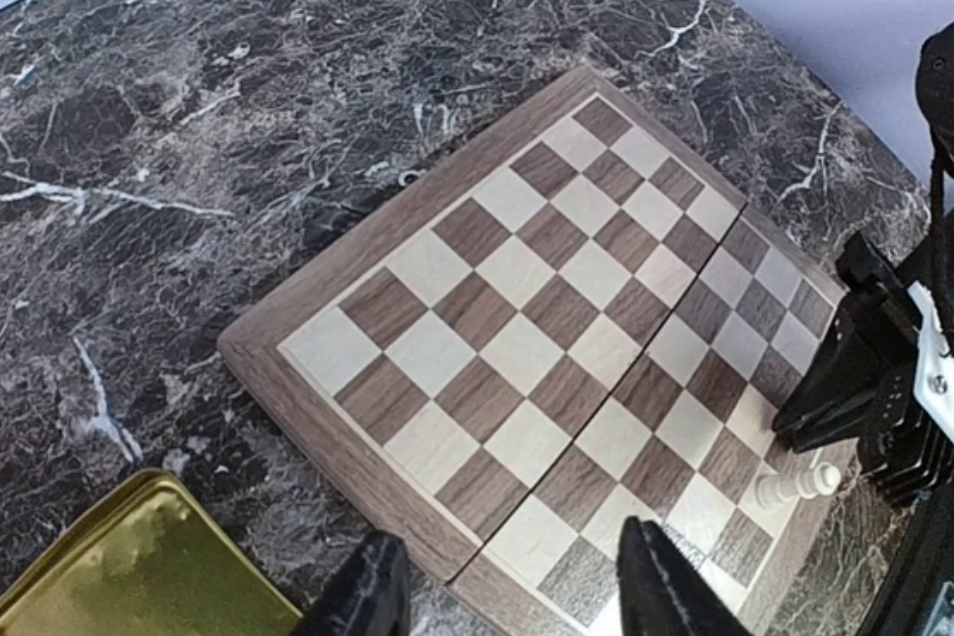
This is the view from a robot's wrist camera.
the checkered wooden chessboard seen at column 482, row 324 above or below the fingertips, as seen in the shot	above
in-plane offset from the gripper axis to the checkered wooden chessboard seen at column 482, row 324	left: 1.2cm and down: 5.9cm
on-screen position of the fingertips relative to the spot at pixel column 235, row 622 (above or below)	above
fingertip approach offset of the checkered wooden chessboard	17.0cm
